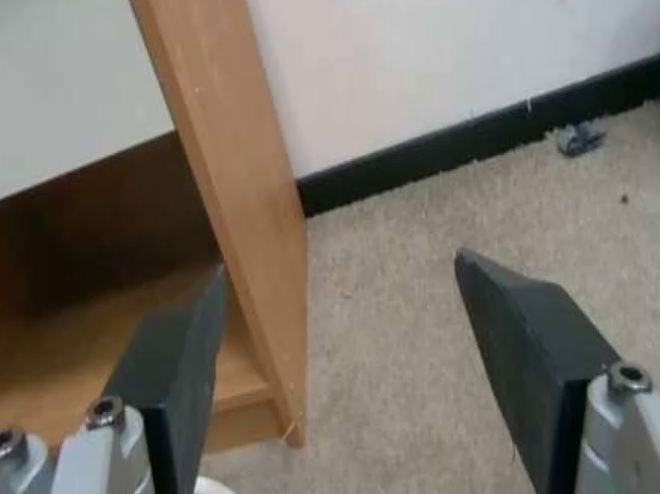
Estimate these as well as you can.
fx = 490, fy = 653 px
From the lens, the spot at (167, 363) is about 9.0 cm away.
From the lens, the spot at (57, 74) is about 33.4 cm away.
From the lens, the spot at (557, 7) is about 66.1 cm away.
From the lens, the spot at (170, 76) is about 33.7 cm away.
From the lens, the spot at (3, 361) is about 60.7 cm away.
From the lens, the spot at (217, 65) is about 43.7 cm away.
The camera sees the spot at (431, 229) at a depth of 67.3 cm.
